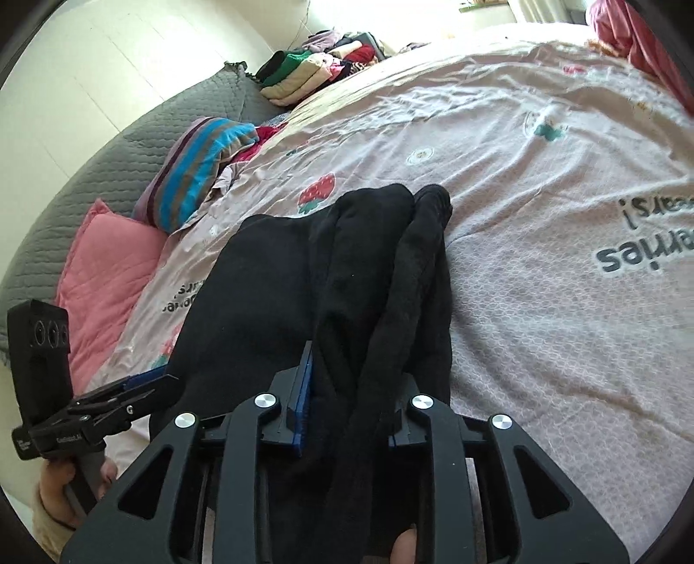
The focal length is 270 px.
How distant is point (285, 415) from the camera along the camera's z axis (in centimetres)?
7.4

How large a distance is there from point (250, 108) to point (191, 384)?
1.763 meters

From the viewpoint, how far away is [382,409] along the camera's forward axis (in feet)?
0.270

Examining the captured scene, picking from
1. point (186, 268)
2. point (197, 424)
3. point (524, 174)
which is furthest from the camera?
point (186, 268)

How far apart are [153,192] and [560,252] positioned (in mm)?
1048

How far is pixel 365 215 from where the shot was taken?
0.466 feet

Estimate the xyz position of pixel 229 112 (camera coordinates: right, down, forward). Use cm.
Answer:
(-67.3, -100.7, 120.8)

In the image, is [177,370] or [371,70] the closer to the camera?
[177,370]

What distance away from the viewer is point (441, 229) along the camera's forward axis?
13.3 centimetres

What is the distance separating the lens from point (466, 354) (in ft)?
0.390

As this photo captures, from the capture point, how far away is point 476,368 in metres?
0.111

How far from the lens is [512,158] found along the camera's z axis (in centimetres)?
17.3

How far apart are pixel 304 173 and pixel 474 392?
39.6cm

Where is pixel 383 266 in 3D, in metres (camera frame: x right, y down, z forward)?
(0.017, -0.008, 0.118)

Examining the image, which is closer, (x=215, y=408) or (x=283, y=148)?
(x=215, y=408)

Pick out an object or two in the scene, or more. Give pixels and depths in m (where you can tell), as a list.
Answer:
- black garment (347, 260): 0.127 m
- striped blue cloth (204, 161): 0.757 m
- grey quilt (130, 156)
- pink pillow (109, 269)

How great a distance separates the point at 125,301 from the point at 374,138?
0.820 metres

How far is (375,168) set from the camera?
28.8 centimetres
